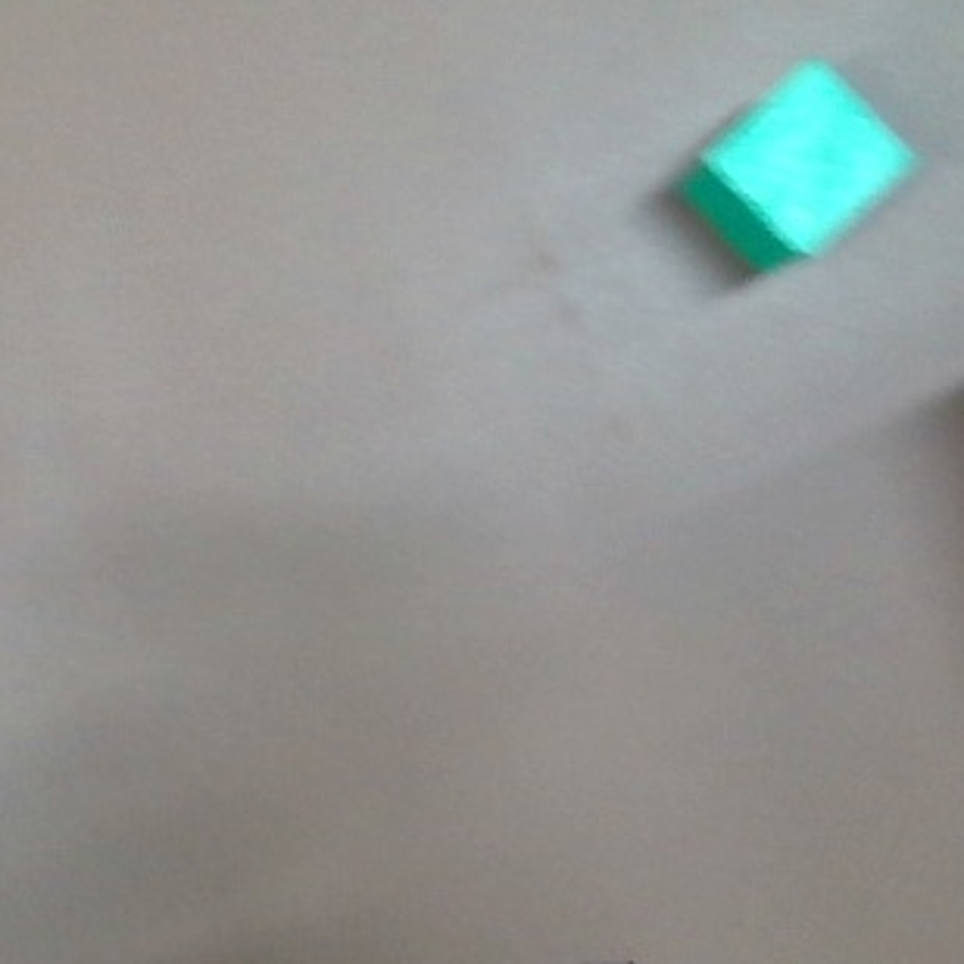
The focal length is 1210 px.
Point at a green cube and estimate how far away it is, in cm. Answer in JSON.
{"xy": [809, 163], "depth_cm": 40.3}
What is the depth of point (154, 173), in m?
0.47
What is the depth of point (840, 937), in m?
0.48
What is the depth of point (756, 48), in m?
0.45
